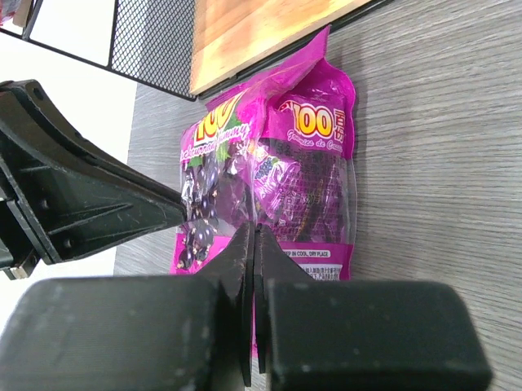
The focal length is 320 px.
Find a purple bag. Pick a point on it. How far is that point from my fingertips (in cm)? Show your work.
Where the fingertips would meet: at (256, 233), depth ≈ 14.9 cm
Purple bag: at (267, 158), depth ≈ 15.5 cm
Forward = object depth − fingertip depth = 15.5 − 14.9 = 0.6 cm
Right of the fingertips ≈ 0.5 cm
Down from the fingertips ≈ -3.6 cm
Distance = √(forward² + right² + down²) = √(0.6² + 0.5² + (-3.6)²) = 3.7 cm
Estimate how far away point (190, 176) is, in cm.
21.2
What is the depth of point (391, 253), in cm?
17.7
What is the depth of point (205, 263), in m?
0.186
